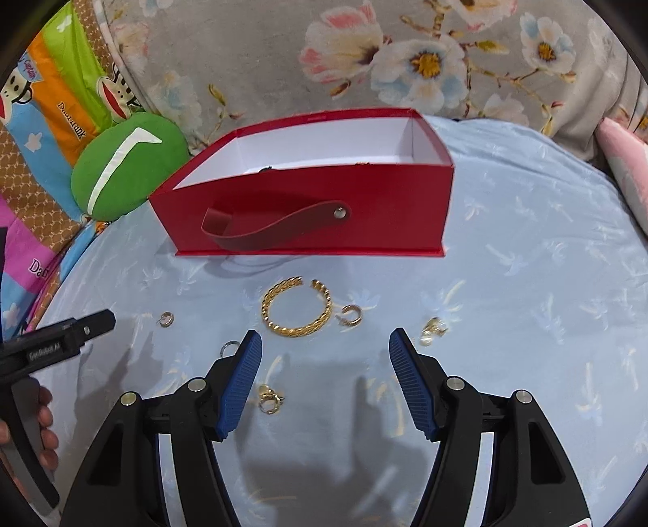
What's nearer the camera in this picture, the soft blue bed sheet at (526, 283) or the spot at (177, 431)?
spot at (177, 431)
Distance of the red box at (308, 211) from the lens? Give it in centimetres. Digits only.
20.8
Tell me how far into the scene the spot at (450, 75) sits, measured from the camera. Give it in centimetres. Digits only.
35.8
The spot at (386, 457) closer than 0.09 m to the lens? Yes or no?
No.
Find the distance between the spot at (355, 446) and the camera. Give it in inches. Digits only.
5.0
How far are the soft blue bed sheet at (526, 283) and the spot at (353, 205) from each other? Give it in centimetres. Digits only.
18.1
